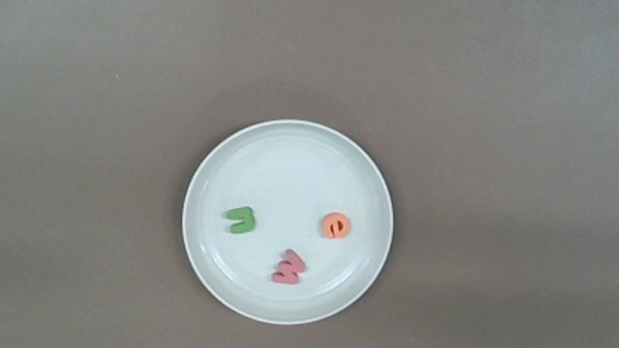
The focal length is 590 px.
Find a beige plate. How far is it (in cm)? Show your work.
Pixel: (216, 270)
Opposite edges: (182, 222), (393, 222)
Apparent size = 393 - 182 = 211 px
Real size ≈ 20.0 cm
Depth = focal length × real size / apparent size = 590 × 20.0 / 211 = 55.9 cm
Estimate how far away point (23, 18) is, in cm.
53.3
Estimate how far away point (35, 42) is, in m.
0.537
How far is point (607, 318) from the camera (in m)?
0.601
